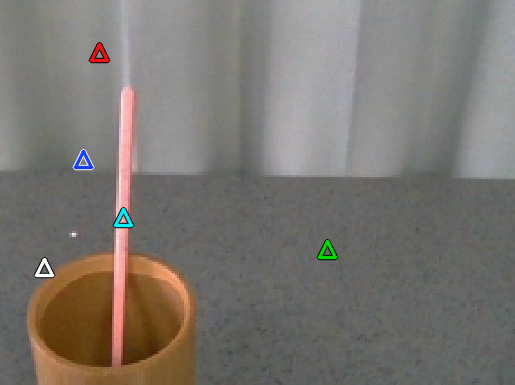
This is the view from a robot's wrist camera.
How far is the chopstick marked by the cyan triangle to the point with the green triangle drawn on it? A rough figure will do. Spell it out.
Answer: Twenty-six centimetres.
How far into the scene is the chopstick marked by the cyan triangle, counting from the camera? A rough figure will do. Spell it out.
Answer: Thirty-three centimetres.
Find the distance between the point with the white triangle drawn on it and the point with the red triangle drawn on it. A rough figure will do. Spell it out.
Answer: Twenty-one centimetres.
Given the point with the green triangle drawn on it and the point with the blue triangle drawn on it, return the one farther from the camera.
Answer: The point with the blue triangle drawn on it.
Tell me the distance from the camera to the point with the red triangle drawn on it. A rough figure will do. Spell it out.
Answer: Sixty centimetres.
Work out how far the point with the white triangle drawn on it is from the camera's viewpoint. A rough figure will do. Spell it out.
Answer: Fifty-two centimetres.
